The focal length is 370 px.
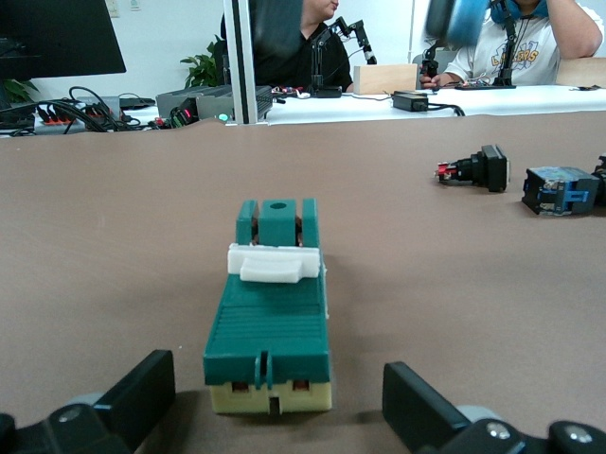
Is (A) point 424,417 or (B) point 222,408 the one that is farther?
(B) point 222,408

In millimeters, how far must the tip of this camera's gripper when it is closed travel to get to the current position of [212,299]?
61

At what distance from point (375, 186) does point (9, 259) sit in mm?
302

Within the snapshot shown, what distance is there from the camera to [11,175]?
0.449m

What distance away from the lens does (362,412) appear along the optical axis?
134mm

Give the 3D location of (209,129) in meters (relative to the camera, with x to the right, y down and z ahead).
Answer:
(-0.178, -0.189, 0.678)

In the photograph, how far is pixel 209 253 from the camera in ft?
0.825

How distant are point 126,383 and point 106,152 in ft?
1.666

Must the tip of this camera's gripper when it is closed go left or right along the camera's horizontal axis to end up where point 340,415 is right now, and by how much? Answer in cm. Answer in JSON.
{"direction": "right", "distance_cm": 2.3}

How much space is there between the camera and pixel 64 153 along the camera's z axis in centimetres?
55.0

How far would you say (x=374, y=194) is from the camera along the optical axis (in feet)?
1.128

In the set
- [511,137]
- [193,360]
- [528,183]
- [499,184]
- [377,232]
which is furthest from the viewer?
[511,137]

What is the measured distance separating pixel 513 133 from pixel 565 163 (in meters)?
0.172

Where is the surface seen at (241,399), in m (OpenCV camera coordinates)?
(-0.023, 0.060, 0.131)

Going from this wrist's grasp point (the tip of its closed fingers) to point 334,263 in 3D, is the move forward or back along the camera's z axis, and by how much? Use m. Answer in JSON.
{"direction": "forward", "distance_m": 0.068}

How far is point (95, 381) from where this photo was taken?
0.152 m

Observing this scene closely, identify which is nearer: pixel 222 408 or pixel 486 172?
pixel 222 408

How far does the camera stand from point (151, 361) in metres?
0.138

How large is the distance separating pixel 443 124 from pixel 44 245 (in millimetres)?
615

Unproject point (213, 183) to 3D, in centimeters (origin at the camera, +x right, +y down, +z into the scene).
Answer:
(-9.8, -5.1, 39.0)

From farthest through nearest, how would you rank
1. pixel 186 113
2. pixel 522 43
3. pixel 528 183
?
pixel 522 43 > pixel 186 113 > pixel 528 183

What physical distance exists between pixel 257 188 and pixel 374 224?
5.47 inches

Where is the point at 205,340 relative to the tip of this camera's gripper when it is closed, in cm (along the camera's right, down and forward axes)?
(-3.7, -1.1, 0.9)

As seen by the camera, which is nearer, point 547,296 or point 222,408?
point 222,408

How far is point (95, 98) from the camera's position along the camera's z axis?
0.795 meters

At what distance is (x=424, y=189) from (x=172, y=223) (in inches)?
9.05

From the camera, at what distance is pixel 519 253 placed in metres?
0.235
